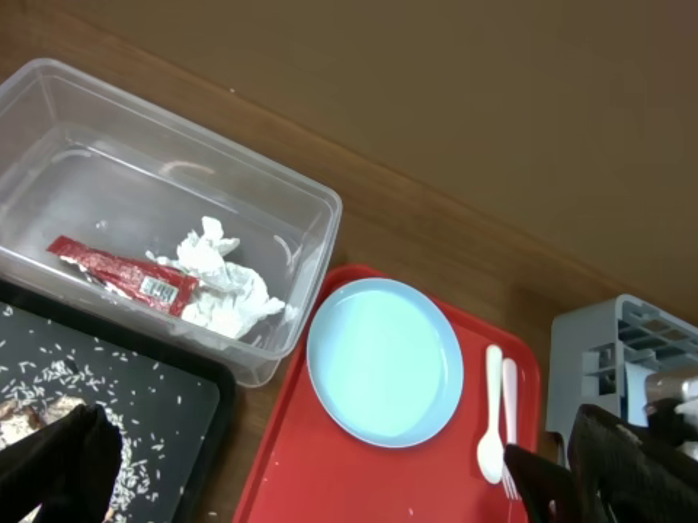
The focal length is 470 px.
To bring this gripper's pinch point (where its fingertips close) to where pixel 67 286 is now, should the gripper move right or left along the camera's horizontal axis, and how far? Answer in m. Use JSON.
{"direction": "left", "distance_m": 0.236}

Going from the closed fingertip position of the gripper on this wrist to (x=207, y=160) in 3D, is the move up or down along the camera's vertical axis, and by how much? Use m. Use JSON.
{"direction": "up", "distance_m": 0.138}

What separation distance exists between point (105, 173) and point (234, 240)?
0.528ft

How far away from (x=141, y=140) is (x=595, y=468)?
0.508m

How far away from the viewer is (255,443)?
45.0 centimetres

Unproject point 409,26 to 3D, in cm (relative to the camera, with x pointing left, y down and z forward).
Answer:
(-6.3, -24.4, 48.9)

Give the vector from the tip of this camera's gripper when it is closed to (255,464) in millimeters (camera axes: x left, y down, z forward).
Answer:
(85, 155, 341)

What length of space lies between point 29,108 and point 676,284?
0.862 metres

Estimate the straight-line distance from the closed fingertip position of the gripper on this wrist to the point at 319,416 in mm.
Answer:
405

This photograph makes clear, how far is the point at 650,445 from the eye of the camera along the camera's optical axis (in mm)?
74

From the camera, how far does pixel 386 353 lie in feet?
1.747

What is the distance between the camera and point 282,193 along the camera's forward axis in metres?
0.492

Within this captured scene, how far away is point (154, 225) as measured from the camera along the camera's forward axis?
19.62 inches

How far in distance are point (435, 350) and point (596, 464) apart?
477 millimetres

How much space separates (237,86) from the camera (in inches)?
23.98

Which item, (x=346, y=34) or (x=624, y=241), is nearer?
(x=346, y=34)

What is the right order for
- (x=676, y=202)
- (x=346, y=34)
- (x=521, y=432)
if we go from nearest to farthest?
(x=346, y=34)
(x=521, y=432)
(x=676, y=202)

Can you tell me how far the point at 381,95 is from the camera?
0.566 metres

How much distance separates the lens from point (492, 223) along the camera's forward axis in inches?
26.91

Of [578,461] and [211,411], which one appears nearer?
[578,461]

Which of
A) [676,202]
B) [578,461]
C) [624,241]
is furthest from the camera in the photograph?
[624,241]

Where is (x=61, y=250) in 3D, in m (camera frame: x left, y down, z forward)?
(0.267, -0.010, 0.434)

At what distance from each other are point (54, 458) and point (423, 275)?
1.791 feet

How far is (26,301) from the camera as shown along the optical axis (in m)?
0.419

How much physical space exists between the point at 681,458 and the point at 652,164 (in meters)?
0.590

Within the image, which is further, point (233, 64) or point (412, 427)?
point (233, 64)

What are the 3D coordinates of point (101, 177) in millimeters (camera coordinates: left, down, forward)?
(266, -90, 501)
